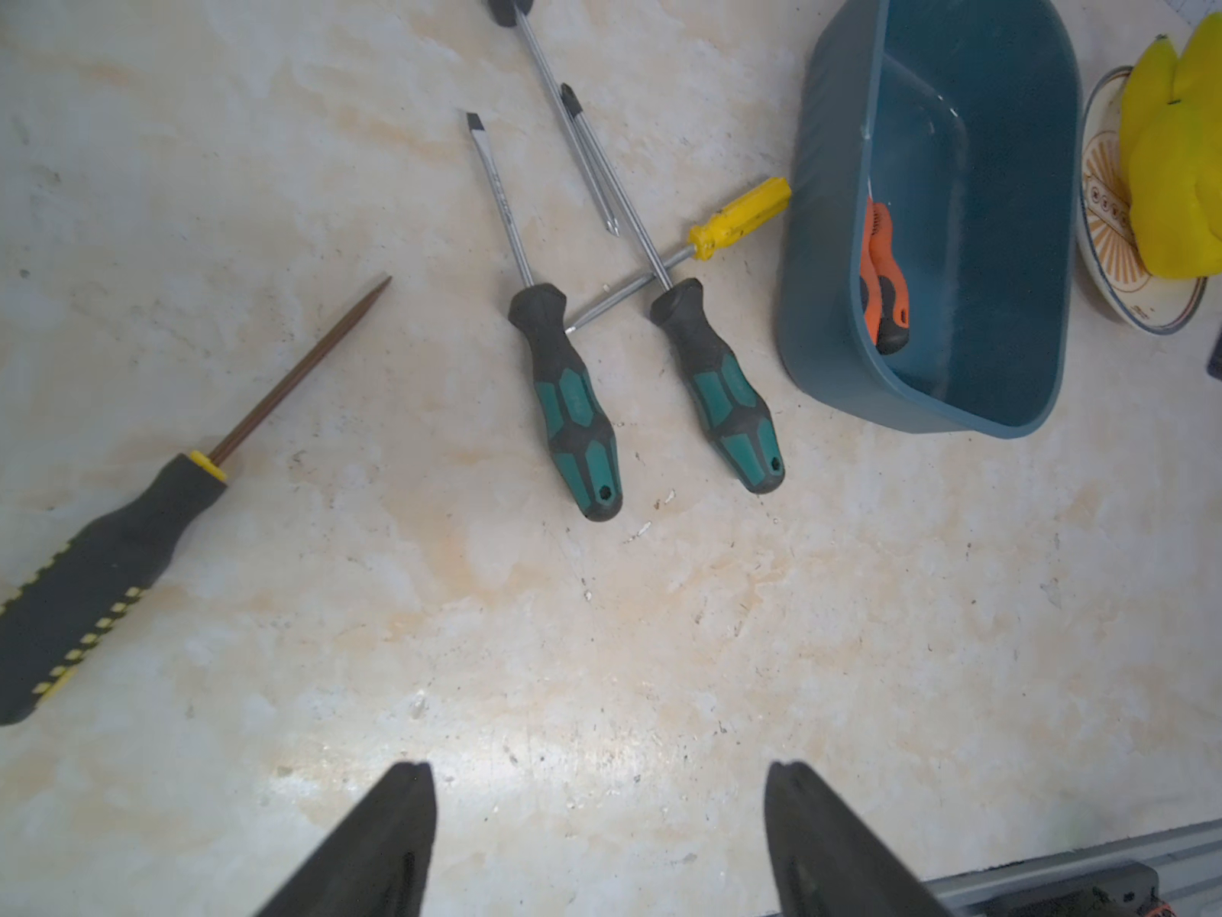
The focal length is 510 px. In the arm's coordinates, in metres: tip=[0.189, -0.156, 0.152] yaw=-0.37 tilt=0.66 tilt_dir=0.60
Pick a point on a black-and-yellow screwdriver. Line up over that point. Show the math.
Black-and-yellow screwdriver: pixel (72, 587)
Going straight down, the gripper lands at: (453, 624)
Gap right in the picture ≈ -0.121 m
Gap up in the picture ≈ 0.025 m
Picture right, in the arm's axes = (cos(yaw), sin(yaw)) = (cos(-0.37), sin(-0.37)) = (0.932, -0.362)
Picture up, in the arm's axes = (-sin(yaw), cos(yaw)) = (0.362, 0.932)
Move = gap right × picture right + gap up × picture up = -0.121 × (0.932, -0.362) + 0.025 × (0.362, 0.932) = (-0.104, 0.067) m
Goal = tip + move = (0.189, -0.156) + (-0.104, 0.067) = (0.085, -0.089) m
Distance to move = √((-0.104)² + 0.067²) = 0.124 m
Lined up before moving (within 0.02 m)? 0.124 ≥ 0.02, so no
